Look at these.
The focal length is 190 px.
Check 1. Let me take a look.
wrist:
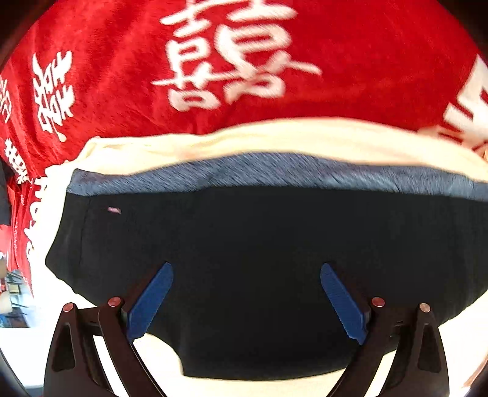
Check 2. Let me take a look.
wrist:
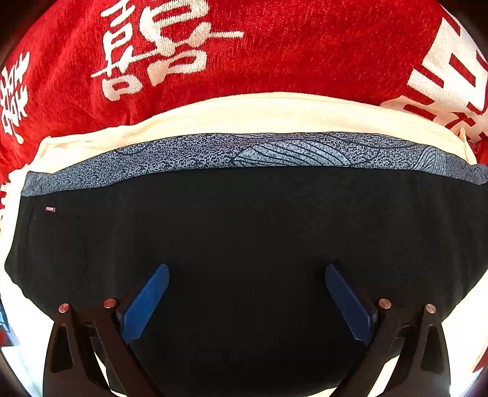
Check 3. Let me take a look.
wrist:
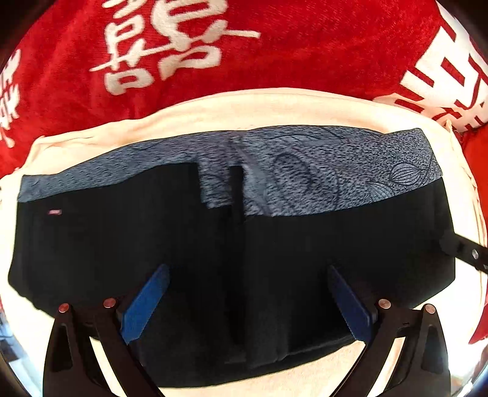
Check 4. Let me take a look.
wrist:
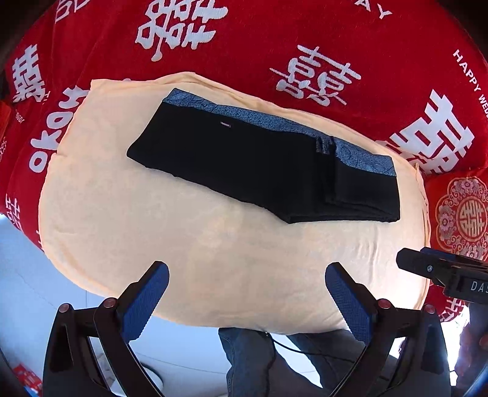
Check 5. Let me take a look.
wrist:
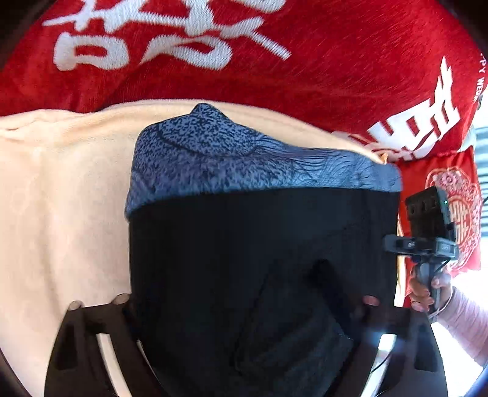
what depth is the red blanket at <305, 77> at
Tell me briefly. Depth: 0.124 m.
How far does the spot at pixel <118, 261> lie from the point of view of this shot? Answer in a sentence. The depth is 0.106 m.
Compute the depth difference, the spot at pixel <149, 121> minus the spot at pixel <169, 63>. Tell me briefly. by 0.029 m
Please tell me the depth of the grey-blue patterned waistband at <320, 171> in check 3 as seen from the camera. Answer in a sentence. Its depth is about 0.110 m.
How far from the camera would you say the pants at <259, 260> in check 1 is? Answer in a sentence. The depth is 0.123 m.
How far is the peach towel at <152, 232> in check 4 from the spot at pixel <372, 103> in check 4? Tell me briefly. Looks like 0.529 m.
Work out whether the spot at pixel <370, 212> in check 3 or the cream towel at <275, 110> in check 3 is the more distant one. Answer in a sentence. My answer is the cream towel at <275, 110> in check 3.
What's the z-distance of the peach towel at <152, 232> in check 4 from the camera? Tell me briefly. Roughly 0.290 m from the viewpoint.
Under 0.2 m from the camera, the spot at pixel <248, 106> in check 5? yes
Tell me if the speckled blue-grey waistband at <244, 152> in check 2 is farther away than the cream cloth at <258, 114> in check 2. no
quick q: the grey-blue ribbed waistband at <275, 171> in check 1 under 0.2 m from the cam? yes
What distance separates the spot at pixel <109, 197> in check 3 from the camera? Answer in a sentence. The depth is 0.137 m.
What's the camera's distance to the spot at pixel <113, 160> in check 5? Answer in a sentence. I'd estimate 0.110 m.
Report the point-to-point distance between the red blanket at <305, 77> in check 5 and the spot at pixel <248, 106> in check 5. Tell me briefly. About 0.061 m apart.
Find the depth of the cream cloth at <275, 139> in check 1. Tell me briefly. Approximately 0.161 m.
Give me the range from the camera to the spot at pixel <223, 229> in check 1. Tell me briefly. About 0.137 m from the camera.
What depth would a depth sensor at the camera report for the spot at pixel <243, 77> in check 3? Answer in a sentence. It's 0.155 m away.
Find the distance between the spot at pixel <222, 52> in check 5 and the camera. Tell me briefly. Estimated at 0.095 m.
